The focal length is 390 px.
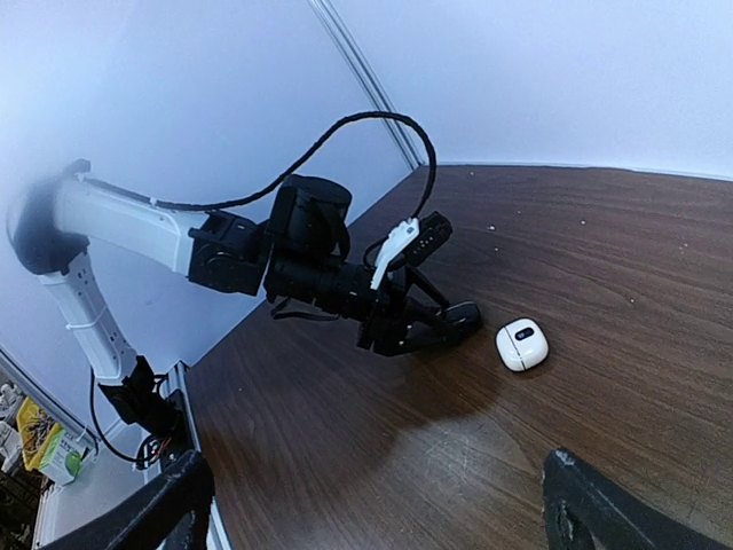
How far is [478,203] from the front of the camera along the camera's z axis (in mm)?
622

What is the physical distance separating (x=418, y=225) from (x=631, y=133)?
15.05 inches

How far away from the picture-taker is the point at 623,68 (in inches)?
15.59

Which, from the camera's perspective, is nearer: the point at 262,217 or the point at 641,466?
the point at 641,466

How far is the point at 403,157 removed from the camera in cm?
94.7

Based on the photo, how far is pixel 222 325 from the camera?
0.783 meters

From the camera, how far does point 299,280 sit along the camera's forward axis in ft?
1.216

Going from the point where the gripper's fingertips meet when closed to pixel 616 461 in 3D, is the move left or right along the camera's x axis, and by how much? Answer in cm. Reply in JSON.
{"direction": "right", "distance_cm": 18.1}

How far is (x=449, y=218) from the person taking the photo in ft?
2.076

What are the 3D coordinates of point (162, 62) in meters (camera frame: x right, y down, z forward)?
(-0.413, -0.413, 0.611)

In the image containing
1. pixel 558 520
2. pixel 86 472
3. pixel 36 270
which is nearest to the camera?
pixel 558 520

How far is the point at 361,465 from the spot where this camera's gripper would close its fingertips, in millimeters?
290

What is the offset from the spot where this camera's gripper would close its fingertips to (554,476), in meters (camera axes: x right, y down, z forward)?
(0.047, -0.001, -0.006)

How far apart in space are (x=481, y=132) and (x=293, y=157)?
39.5cm

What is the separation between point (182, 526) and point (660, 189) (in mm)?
564

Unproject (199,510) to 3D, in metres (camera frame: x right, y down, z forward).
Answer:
(-0.046, 0.063, 0.083)

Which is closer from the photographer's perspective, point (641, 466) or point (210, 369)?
point (641, 466)

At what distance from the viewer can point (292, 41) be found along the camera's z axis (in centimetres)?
73.9

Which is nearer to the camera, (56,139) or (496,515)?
(496,515)

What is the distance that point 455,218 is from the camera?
24.50 inches

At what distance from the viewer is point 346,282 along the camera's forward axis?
379mm

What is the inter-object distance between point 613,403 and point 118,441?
33.18 inches

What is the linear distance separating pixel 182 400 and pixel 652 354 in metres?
0.695

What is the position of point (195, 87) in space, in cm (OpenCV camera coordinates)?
(-35.1, -36.7, 65.9)

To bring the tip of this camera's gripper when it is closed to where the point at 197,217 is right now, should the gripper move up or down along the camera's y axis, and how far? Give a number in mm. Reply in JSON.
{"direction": "up", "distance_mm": 110}

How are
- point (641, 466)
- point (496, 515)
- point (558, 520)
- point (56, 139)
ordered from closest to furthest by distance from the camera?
point (558, 520) < point (641, 466) < point (496, 515) < point (56, 139)

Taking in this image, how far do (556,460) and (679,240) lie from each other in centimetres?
39.0
